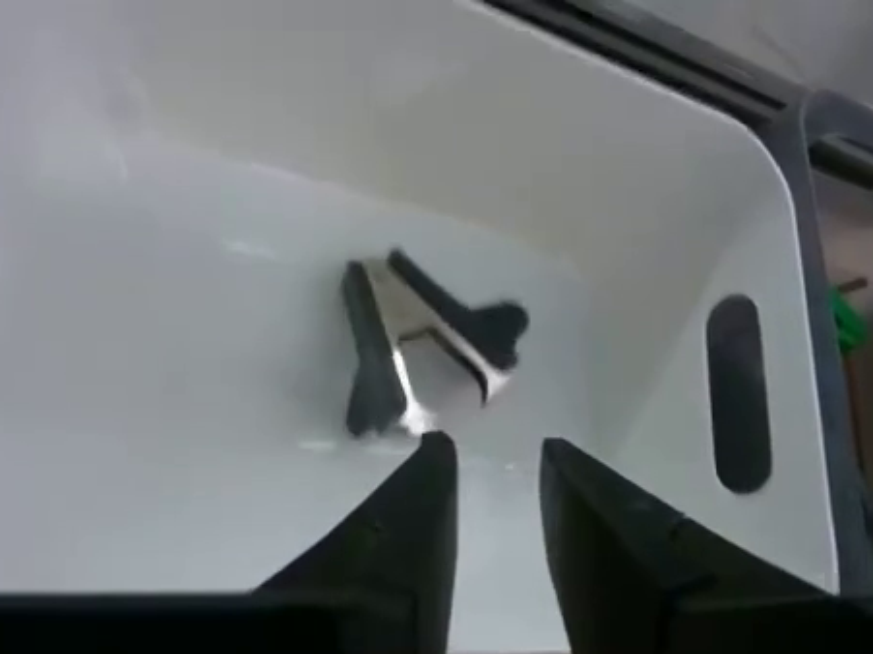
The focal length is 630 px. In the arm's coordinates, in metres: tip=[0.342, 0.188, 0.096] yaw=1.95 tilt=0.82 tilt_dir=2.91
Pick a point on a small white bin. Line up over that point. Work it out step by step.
Small white bin: at (91, 444)
Spot straight below the gripper: (296, 499)
Offset right in the picture ≈ -0.059 m
Offset up in the picture ≈ 0.013 m
Picture right, in the arm's axes = (cos(yaw), sin(yaw)) = (cos(1.95), sin(1.95)) = (-0.370, 0.929)
Picture up, in the arm's axes = (-sin(yaw), cos(yaw)) = (-0.929, -0.370)
Move = offset right · picture right + offset up · picture up = -0.059 · (-0.370, 0.929) + 0.013 · (-0.929, -0.370) = (0.010, -0.060) m
New position = tip + move = (0.342, 0.188) + (0.010, -0.060) = (0.352, 0.128) m
Distance to move = √(0.010² + (-0.060)²) = 0.061 m
Already lined up (within 0.02 m)? 0.061 ≥ 0.02, so no
